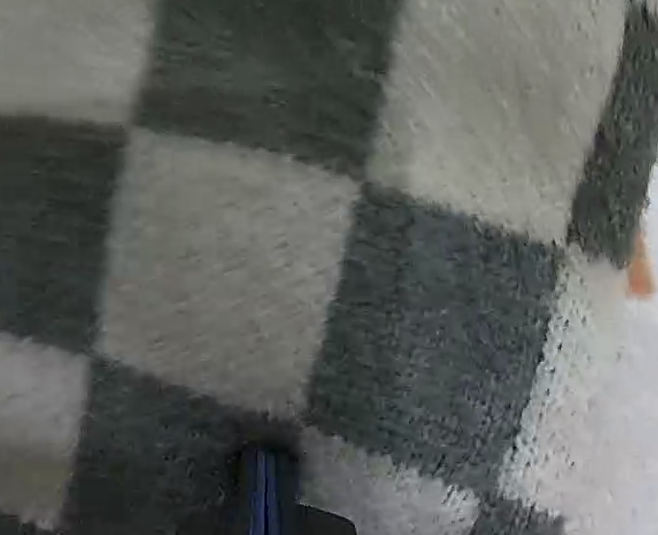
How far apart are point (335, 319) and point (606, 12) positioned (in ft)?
0.272

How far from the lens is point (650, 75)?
4.10 inches

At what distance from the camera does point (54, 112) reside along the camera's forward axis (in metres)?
0.115

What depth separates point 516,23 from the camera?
0.104 metres

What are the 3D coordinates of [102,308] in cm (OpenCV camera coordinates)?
(-4.8, 0.8, 12.0)

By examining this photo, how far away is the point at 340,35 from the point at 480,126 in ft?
0.102

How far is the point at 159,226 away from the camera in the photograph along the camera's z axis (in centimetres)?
11.6

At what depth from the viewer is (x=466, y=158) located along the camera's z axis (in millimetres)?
109

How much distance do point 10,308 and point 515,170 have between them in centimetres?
11.2

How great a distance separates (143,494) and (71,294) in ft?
0.159

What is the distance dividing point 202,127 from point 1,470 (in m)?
0.099

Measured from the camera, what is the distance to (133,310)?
11.9cm

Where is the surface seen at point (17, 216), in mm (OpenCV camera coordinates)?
(-68, -12, 119)

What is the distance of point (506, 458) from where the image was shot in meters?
0.116

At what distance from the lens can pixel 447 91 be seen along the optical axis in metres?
0.108

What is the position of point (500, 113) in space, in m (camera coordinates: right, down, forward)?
(0.033, -0.029, 0.107)

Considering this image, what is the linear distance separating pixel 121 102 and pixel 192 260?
0.117 ft

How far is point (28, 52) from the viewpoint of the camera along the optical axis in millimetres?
114
